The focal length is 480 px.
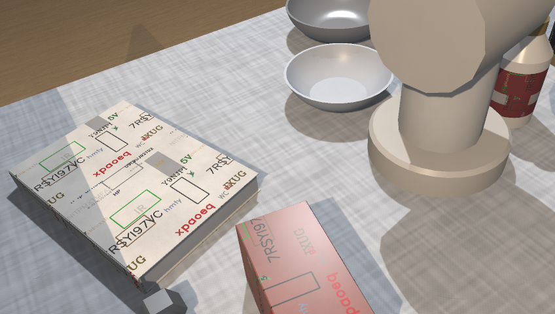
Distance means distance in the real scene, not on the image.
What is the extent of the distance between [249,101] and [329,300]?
347 millimetres

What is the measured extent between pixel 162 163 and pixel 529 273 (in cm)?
35.2

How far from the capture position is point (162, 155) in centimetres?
50.8

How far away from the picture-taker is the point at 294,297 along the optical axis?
1.031 ft

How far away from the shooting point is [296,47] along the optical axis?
2.288 feet

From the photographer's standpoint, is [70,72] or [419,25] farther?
[70,72]

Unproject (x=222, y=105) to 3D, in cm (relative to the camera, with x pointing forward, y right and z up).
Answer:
(60.6, -6.9, 6.4)

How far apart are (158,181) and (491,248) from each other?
0.31 m

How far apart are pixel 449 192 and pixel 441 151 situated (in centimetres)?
4.0

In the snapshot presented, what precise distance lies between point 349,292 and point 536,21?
270mm

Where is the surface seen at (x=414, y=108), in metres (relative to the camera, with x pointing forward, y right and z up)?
(0.448, 0.127, 0.045)

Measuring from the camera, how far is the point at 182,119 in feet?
1.94

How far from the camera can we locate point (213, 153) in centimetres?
50.4

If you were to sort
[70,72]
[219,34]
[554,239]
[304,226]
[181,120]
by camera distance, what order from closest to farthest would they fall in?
[304,226] < [554,239] < [181,120] < [219,34] < [70,72]

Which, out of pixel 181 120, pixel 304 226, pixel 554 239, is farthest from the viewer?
pixel 181 120

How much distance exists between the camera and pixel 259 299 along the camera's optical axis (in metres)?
0.36

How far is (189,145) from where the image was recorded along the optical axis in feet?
1.69

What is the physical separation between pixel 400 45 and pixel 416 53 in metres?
0.02

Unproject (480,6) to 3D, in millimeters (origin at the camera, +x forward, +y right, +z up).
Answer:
(333, 140, 104)

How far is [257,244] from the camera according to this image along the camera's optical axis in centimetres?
34.8

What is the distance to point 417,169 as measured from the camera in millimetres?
451

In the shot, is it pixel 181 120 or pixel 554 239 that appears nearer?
pixel 554 239

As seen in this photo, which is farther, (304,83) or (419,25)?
(304,83)
